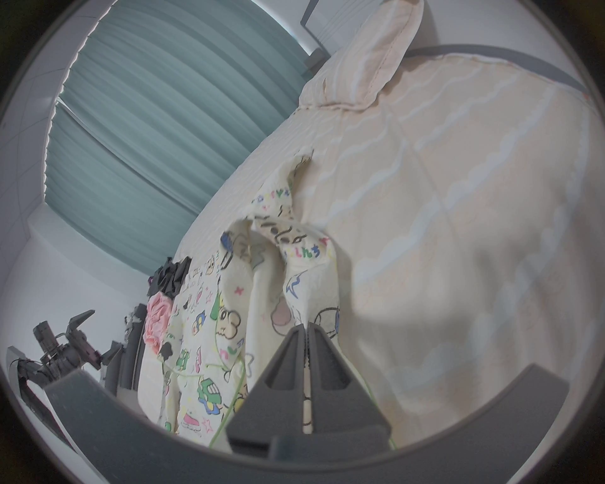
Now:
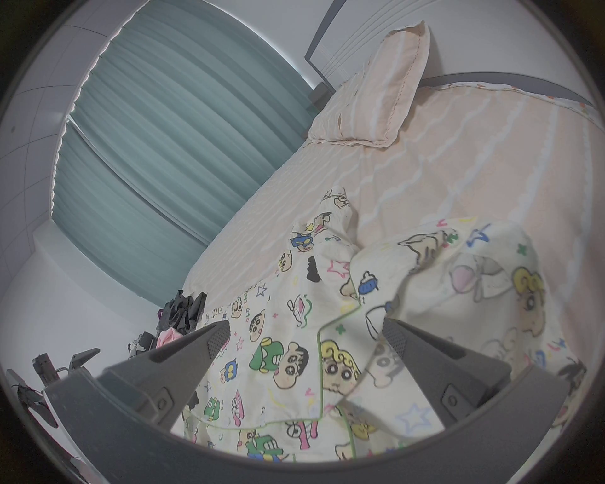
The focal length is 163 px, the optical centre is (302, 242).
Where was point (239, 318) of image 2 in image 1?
[211, 274]
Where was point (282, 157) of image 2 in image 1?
[274, 124]
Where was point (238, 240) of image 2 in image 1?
[223, 206]
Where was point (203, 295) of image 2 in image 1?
[188, 259]
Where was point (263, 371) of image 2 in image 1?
[218, 322]
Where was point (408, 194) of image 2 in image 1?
[368, 151]
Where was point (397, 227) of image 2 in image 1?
[348, 182]
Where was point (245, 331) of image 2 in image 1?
[214, 285]
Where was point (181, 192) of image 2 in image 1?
[172, 161]
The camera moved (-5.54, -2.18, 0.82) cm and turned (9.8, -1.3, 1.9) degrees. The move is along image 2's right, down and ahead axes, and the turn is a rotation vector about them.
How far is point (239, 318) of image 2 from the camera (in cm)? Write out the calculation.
Same point in image 1: (211, 274)
Lens distortion: too large to triangulate
Depth ≈ 28.0 cm
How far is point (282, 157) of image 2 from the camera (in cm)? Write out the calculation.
Same point in image 1: (274, 124)
Lens distortion: too large to triangulate
Depth ≈ 133.0 cm
